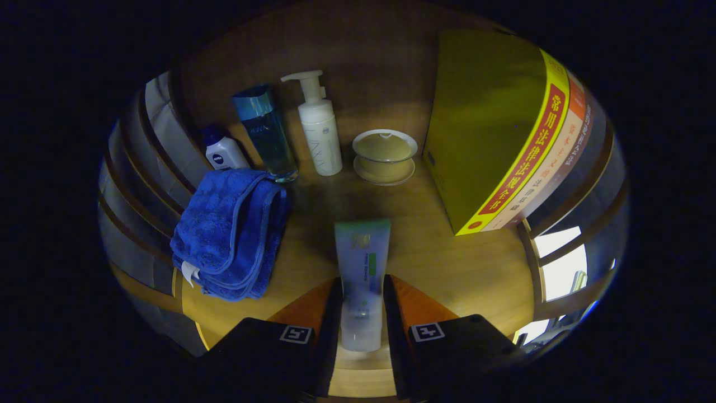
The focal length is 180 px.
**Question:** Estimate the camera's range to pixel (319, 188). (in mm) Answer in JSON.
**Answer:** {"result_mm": 266}

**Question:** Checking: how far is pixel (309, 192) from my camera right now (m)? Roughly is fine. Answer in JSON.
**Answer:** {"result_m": 0.26}

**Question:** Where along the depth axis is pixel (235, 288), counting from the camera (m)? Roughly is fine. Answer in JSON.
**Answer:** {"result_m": 0.14}

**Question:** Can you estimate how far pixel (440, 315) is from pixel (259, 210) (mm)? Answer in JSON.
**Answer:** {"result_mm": 186}

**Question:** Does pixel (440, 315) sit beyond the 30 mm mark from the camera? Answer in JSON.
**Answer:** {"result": true}

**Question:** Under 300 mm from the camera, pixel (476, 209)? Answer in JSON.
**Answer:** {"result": true}

